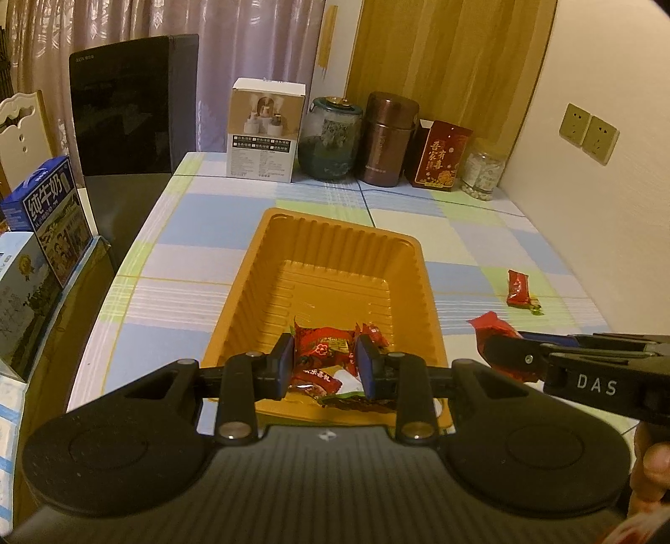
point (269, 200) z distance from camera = 54.4 centimetres
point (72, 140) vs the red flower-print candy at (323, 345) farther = point (72, 140)
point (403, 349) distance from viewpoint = 33.5 centimetres
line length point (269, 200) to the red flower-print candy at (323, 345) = 43.2 centimetres
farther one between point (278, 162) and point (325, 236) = point (278, 162)
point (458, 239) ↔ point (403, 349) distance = 30.8 centimetres
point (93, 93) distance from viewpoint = 54.3 centimetres
